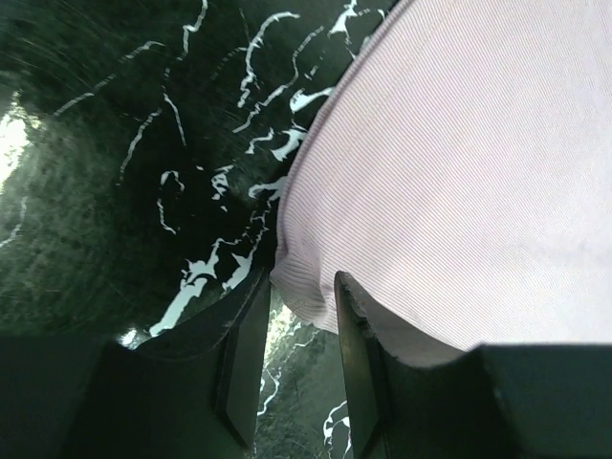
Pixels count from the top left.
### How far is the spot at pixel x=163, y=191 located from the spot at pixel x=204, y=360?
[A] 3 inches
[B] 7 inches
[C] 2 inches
A

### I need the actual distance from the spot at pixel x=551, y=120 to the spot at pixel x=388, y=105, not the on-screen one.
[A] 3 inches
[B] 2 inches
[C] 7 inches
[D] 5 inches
D

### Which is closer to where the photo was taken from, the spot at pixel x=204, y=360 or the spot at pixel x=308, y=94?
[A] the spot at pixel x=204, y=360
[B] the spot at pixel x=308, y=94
A

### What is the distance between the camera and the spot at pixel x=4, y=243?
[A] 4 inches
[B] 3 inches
A

